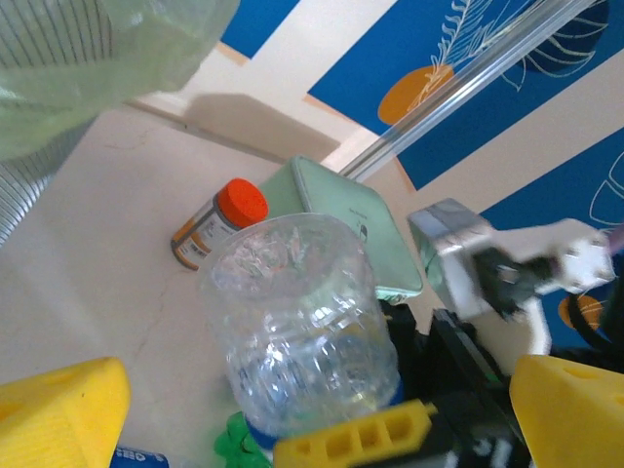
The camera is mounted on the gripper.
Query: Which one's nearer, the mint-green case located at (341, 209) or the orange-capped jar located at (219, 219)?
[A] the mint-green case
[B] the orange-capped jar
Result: B
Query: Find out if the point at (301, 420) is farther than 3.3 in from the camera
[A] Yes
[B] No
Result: A
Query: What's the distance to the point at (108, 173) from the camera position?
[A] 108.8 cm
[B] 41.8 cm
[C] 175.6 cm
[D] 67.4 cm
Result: B
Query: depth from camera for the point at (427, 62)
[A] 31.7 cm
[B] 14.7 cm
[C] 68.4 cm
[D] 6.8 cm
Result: C
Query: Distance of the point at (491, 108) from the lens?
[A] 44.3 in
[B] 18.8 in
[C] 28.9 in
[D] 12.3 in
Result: C
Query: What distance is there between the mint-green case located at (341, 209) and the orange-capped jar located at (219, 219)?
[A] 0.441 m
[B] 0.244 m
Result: B
